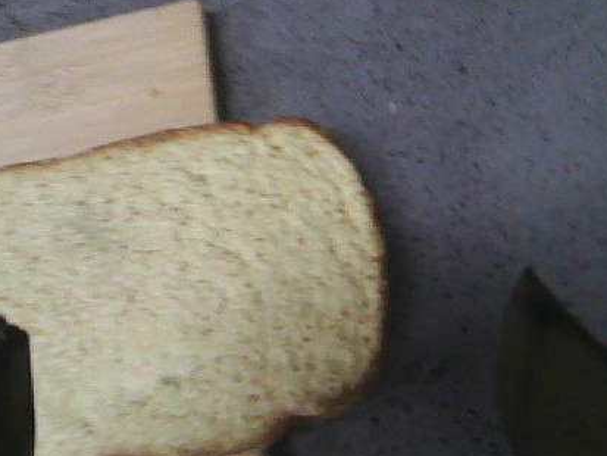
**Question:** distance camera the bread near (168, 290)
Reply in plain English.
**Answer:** The depth of the bread near (168, 290) is 0.252 metres.

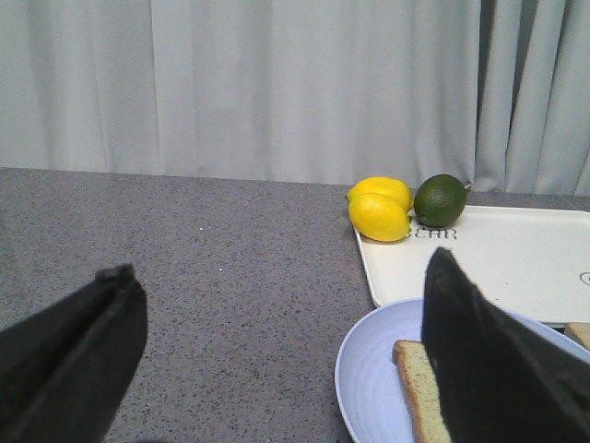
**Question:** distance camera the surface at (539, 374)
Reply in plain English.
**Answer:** The depth of the surface at (539, 374) is 0.070 metres.

